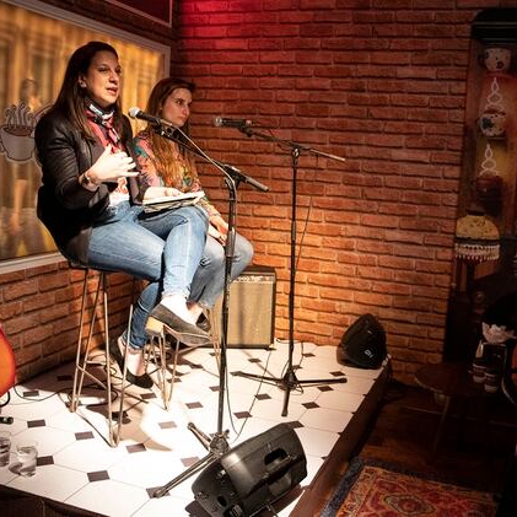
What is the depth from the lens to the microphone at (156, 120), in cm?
220.9
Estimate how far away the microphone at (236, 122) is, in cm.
273.6
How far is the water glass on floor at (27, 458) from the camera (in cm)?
267.6
